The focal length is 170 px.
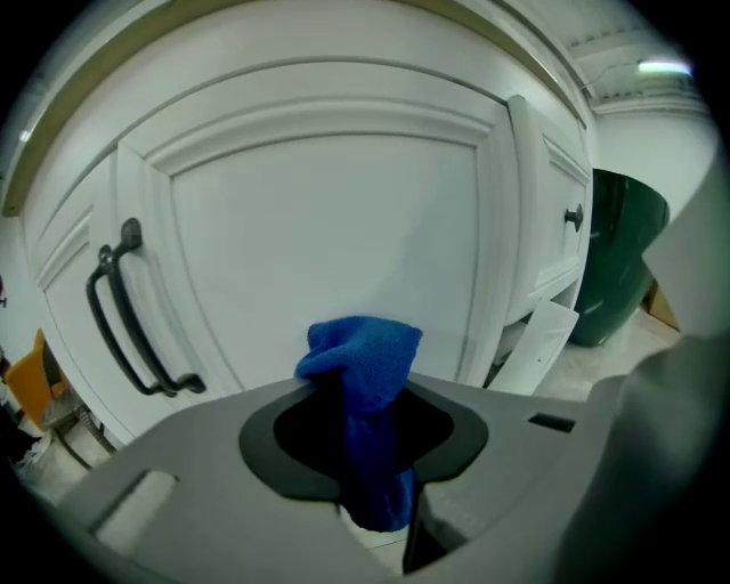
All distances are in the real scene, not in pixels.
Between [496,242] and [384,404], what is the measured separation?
14.1cm

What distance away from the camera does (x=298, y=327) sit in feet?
0.33

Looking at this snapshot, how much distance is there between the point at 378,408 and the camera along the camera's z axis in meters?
0.07

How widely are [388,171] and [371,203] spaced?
0.069 ft

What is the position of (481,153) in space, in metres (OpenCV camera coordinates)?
(0.084, -0.098, 0.089)

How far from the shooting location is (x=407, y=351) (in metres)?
0.08

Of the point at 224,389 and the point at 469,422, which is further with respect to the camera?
the point at 224,389

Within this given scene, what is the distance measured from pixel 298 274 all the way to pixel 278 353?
5.5 centimetres

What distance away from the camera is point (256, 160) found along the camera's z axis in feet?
0.21

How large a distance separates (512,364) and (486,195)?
196 millimetres

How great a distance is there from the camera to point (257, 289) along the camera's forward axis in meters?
0.09

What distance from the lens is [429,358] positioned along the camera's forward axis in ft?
0.47

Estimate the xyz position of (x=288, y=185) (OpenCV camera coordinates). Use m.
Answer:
(-0.038, -0.053, 0.074)

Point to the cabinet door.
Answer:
(331, 240)

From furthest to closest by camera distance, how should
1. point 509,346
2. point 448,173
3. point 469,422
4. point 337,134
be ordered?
point 509,346 > point 448,173 > point 337,134 > point 469,422

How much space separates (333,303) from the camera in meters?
0.10

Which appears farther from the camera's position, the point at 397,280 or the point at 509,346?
the point at 509,346

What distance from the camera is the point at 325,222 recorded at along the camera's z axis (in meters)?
0.09
